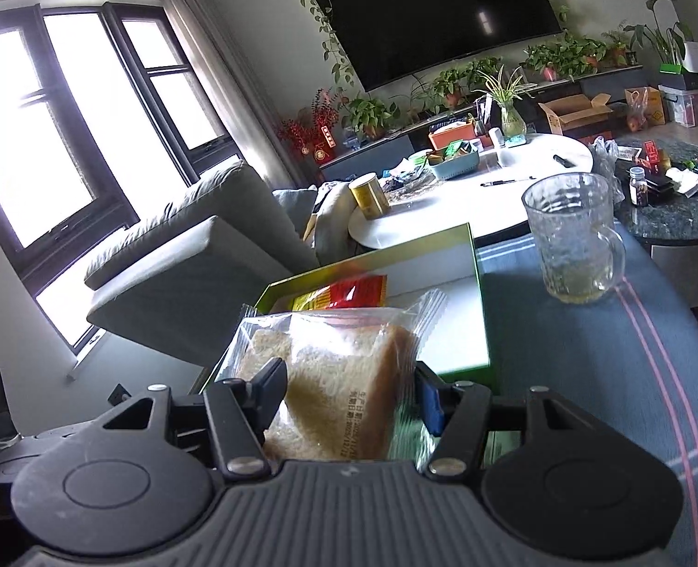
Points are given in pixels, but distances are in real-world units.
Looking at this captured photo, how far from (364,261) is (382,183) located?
0.771 metres

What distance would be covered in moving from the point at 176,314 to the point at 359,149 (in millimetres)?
1873

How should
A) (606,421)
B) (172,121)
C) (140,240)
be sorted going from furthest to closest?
(172,121), (140,240), (606,421)

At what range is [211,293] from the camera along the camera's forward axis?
0.642 meters

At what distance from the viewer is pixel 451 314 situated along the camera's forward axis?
343 millimetres

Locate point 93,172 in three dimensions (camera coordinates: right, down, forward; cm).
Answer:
(-112.7, -49.2, 115.4)

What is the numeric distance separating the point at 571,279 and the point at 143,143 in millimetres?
2007

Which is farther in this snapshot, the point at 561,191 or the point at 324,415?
the point at 561,191

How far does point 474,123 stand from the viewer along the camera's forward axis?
1.079m

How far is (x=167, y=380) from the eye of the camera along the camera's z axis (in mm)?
1207

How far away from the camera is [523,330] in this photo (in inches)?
10.90

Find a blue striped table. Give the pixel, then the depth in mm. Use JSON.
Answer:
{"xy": [620, 369], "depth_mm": 191}

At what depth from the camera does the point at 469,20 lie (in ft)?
5.703

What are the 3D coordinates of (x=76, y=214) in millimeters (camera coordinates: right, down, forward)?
(-1106, -279, 1051)

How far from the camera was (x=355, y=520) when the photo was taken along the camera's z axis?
44mm

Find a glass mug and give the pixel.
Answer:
(570, 235)

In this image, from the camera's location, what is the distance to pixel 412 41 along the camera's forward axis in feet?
6.282

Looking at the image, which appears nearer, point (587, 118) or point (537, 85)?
point (587, 118)

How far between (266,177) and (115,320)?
1.750 meters
